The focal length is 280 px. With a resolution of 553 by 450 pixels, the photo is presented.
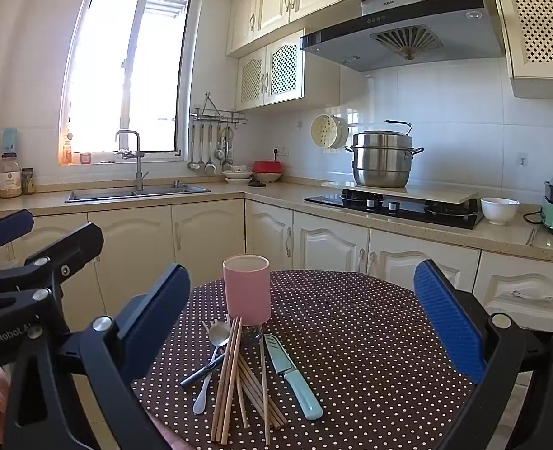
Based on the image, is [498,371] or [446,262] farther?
[446,262]

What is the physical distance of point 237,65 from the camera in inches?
77.35

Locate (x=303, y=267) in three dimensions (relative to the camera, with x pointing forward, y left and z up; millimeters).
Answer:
(1283, -124, -196)

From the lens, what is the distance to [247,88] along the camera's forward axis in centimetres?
190.6

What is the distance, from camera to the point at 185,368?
358mm

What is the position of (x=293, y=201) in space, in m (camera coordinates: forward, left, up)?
(1.270, -0.077, 0.105)

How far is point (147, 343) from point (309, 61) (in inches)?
66.66

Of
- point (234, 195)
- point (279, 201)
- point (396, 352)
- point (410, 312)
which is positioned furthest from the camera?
point (234, 195)

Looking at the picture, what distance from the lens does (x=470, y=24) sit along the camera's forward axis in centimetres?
64.0

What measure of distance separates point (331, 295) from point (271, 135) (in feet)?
6.21

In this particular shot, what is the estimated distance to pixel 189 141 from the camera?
6.212 ft

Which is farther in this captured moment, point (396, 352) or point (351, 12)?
point (351, 12)

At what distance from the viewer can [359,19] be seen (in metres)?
0.89

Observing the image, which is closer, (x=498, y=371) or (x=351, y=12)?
(x=498, y=371)

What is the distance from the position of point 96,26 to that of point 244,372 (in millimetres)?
2216

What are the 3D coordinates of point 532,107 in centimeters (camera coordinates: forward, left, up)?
(76.9, -115.1, 48.3)

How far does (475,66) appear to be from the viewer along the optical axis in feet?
3.07

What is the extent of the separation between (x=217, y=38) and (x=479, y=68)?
6.102 feet

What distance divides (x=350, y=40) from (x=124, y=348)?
1331mm

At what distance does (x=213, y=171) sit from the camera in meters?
2.02

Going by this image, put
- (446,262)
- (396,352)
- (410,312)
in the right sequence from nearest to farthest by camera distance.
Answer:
(396,352), (410,312), (446,262)

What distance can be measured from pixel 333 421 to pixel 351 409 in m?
0.03

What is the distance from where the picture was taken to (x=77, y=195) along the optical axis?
132.8 cm
